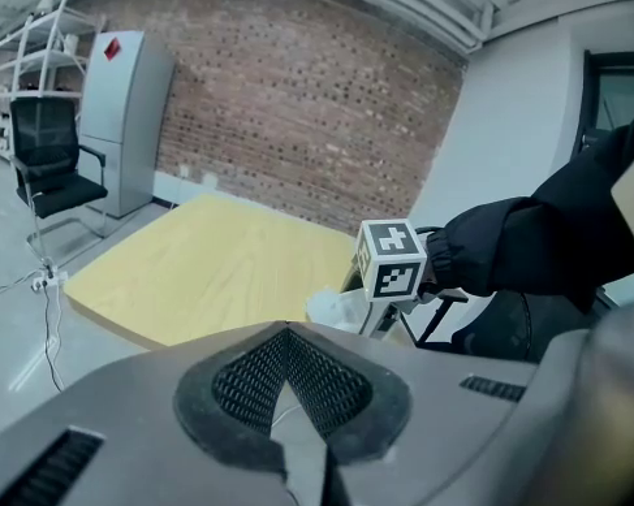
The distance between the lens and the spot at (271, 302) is 35.5cm.
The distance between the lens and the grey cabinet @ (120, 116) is 72.6cm.
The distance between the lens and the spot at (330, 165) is 164.1cm.
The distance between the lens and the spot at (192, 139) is 136.3cm.
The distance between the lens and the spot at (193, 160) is 146.4cm.
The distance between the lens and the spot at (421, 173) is 174.3cm.
